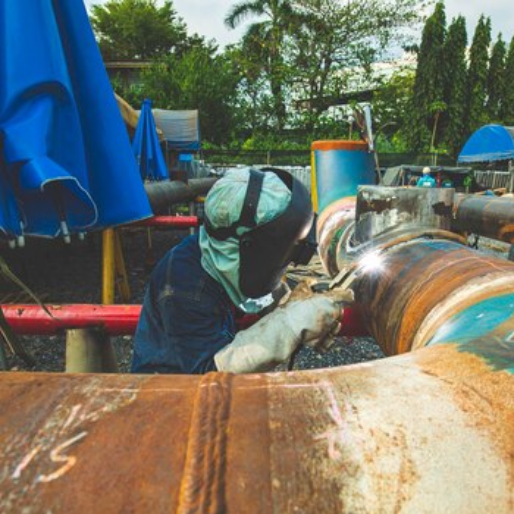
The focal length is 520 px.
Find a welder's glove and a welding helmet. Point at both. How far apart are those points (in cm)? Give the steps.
Welder's glove: at (287, 331), depth ≈ 112.0 cm
Welding helmet: at (268, 234), depth ≈ 130.9 cm
Difference in the image plane ≈ 23.9 cm
Depth difference = 130.9 - 112.0 = 18.9 cm
Total distance = sqrt(difference in the image plane^2 + depth difference^2) = sqrt(23.9^2 + 18.9^2) = 30.5 cm
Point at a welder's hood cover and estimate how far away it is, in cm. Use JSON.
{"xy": [256, 243], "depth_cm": 131.1}
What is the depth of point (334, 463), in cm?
57.9
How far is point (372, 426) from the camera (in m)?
0.61
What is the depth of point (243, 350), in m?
1.11
